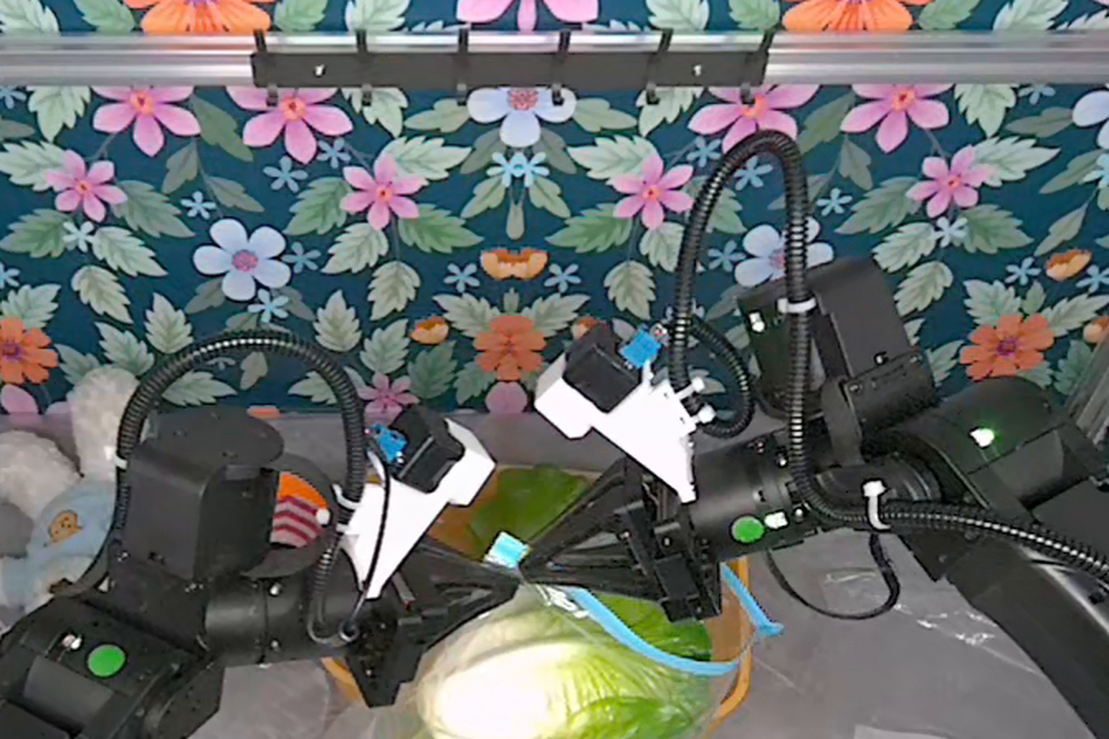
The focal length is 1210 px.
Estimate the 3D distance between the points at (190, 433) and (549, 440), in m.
0.174
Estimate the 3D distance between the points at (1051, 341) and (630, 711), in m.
0.737
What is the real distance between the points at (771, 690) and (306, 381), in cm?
54.7
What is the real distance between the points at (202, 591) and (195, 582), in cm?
0.7
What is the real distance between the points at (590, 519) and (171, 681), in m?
0.228
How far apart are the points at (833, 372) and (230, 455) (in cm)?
27.7
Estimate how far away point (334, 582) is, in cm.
59.7
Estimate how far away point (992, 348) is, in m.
1.201
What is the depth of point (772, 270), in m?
1.135
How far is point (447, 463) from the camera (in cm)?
58.3
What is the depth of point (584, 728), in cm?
72.6
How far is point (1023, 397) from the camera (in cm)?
51.8
